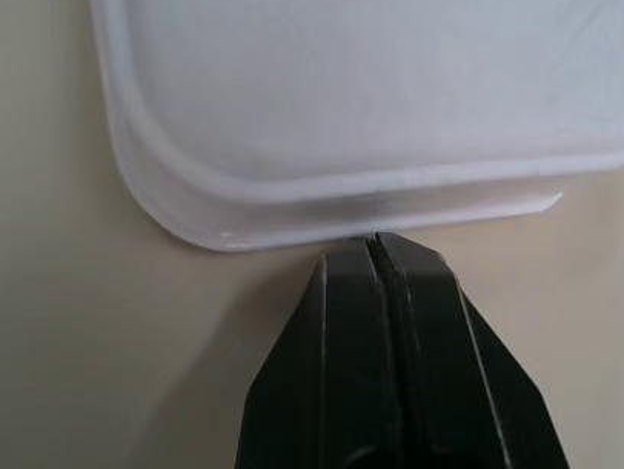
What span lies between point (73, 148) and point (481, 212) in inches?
2.74

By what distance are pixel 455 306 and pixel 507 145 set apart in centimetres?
3.2

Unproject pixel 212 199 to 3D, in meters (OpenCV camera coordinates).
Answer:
(-0.013, -0.005, 0.079)

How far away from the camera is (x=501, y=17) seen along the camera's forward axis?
3.83 inches

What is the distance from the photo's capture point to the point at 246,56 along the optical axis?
8.1 cm

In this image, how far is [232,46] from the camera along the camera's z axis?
8.1cm

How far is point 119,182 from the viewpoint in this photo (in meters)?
0.095

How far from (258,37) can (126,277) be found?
0.130 ft

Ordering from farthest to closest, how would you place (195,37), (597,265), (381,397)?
(597,265), (195,37), (381,397)

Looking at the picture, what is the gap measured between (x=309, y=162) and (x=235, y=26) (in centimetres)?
2.2

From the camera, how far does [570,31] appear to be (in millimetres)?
101

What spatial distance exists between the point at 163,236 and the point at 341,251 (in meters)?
0.030

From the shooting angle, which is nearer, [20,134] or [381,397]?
[381,397]

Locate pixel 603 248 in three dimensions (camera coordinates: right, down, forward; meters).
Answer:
(0.058, 0.003, 0.117)

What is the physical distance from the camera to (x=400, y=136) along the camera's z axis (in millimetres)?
83

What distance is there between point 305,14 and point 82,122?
3.9 centimetres

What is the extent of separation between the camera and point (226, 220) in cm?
8.8

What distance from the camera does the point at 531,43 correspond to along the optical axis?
9.7 cm

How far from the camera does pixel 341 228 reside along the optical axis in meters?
0.095

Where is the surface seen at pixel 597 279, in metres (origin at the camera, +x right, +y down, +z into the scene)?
(0.055, 0.009, 0.114)

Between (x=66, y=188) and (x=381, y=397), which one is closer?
(x=381, y=397)

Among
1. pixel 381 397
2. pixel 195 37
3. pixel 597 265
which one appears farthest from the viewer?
pixel 597 265
